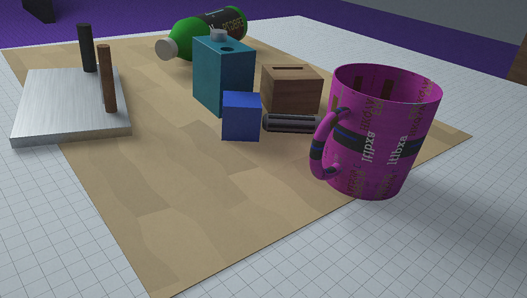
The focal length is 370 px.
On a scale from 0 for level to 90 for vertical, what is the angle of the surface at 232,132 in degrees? ~90°
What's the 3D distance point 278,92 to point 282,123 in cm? ~4.8 centimetres
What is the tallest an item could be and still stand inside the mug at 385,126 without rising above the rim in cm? ~9.1 centimetres
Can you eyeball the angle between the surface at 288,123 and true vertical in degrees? ~37°
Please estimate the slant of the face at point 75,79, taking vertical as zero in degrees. ~90°
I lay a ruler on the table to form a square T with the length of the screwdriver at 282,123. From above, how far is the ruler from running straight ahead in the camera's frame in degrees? ~4°
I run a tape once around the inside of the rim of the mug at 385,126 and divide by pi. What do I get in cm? ~8.6 centimetres
